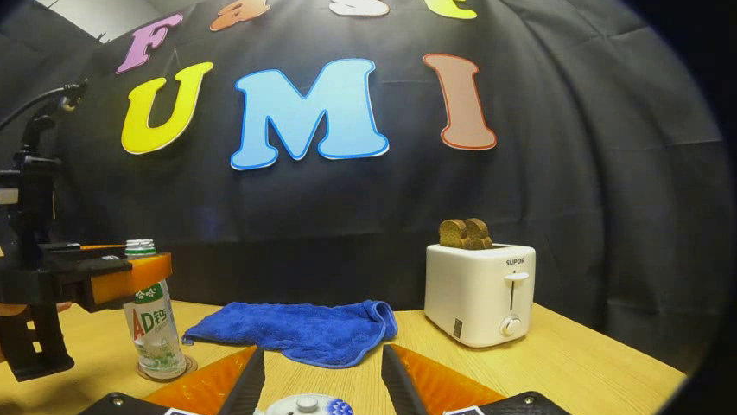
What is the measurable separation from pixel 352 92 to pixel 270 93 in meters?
0.208

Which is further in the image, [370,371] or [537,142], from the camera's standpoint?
[537,142]

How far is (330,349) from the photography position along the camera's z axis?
1.172 ft

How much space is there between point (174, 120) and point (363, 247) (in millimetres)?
627

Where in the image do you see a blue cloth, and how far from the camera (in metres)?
[297,330], 0.403 metres

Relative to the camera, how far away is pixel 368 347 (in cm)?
35.9

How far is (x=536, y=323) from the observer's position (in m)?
0.414

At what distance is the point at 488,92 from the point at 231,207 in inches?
31.49

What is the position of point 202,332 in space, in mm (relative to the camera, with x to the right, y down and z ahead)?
(-278, 242, 364)

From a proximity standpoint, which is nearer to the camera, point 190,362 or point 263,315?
point 190,362

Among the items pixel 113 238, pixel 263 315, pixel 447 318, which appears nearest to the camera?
pixel 447 318

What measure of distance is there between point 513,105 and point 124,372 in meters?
1.097

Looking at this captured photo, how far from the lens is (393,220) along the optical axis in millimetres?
629

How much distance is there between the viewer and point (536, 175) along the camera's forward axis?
2.174 feet

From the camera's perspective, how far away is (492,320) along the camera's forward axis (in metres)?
0.343

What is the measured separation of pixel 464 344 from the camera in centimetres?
35.8

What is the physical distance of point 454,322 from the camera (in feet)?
1.299

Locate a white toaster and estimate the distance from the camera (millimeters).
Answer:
[480,293], 355 millimeters

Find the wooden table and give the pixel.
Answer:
(581, 365)

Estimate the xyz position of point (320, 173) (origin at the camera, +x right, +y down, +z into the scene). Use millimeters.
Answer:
(-109, -90, 621)
